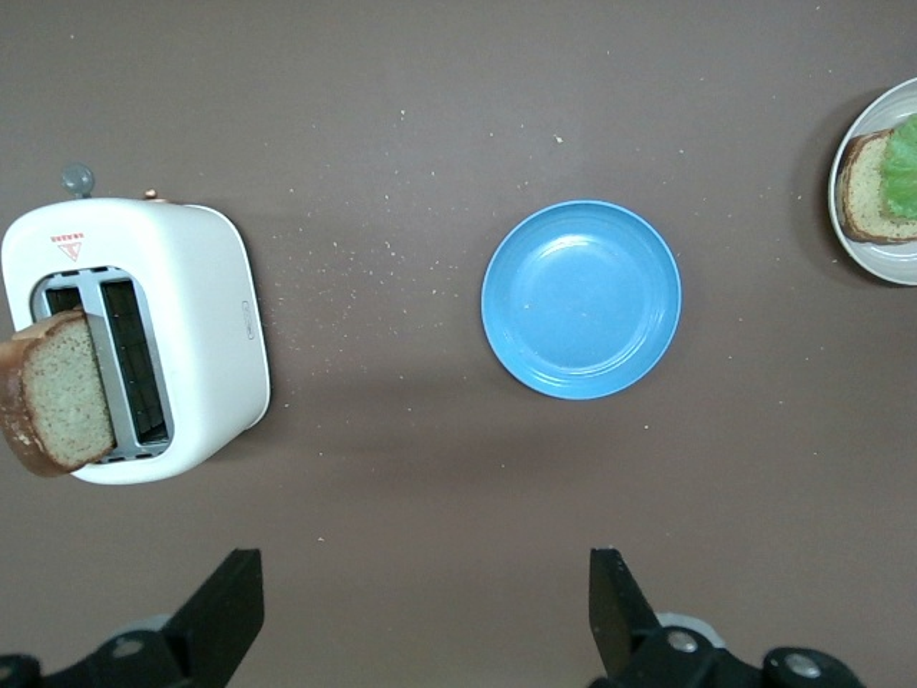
**Question:** Work out whether, in its camera frame, the gripper shifts up or down to point straight at the toaster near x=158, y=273.
[1] up
[2] down
**Answer:** 1

**Question:** Is the bread slice near x=55, y=422 right of the gripper or left of it?
[1] right
[2] left
**Answer:** 2

**Question:** Is the blue plate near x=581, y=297 right of the gripper or left of it?
[1] right
[2] left
**Answer:** 1

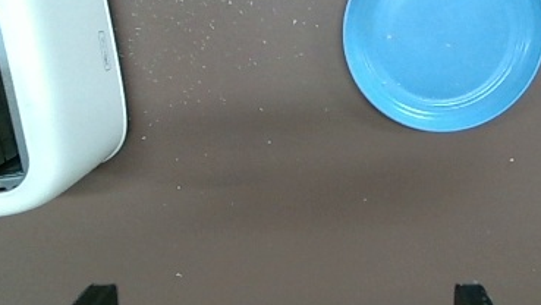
**Question:** Work out whether, in its camera frame, the gripper shifts up or down to point straight at the toaster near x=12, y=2.
[1] up
[2] down
**Answer:** 1

**Question:** Is the blue plate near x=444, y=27 right of the gripper or left of it?
[1] left
[2] right
**Answer:** 2

**Question:** Is the toaster right of the gripper or left of it?
[1] right
[2] left
**Answer:** 2

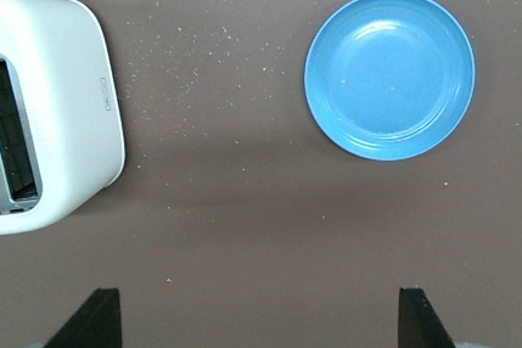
**Question:** Work out whether, in its camera frame, the gripper shifts up or down to point straight at the plate near x=391, y=72.
[1] up
[2] down
**Answer:** 1

**Question:** Is the toaster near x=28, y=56 right of the gripper or left of it?
[1] left
[2] right
**Answer:** 1

**Question:** Is the plate near x=391, y=72 right of the gripper or left of it?
[1] left
[2] right
**Answer:** 2

